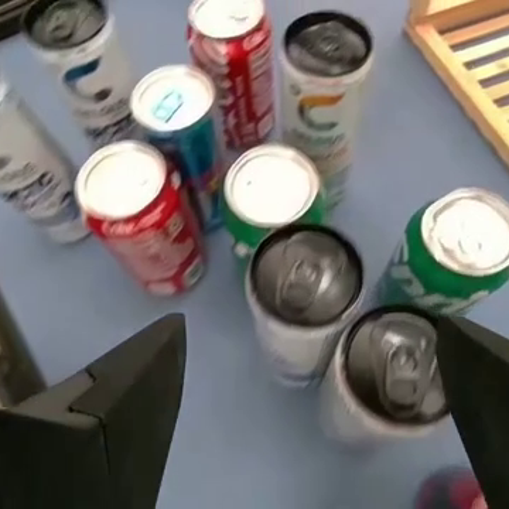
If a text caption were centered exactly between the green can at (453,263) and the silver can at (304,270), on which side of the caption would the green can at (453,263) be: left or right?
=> right
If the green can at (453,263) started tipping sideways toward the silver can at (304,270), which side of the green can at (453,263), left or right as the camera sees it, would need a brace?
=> left
